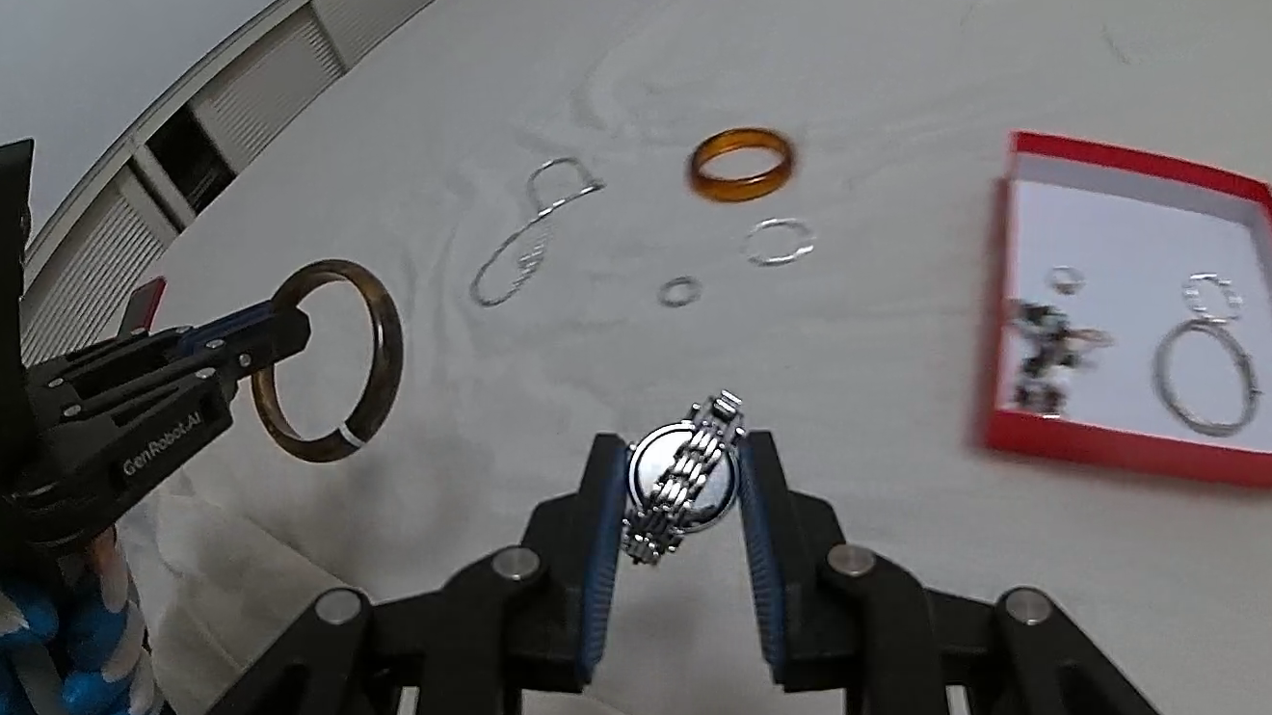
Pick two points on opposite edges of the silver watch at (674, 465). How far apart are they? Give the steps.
Actual span ≈ 2.3 cm
Endpoints: (651, 432), (714, 521)
Span in the image = √((714 - 651)² + (521 - 432)²) = 109 px
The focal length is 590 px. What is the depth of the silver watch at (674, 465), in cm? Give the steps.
Depth = focal length × actual span / span in the image = 590 × 2.3 / 109 = 12.4 cm
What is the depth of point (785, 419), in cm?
27.4
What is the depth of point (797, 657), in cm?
6.2
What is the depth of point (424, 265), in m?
0.412
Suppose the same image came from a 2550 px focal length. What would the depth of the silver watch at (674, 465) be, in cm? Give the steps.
Depth = focal length × actual span / span in the image = 2550 × 2.3 / 109 = 53.8 cm
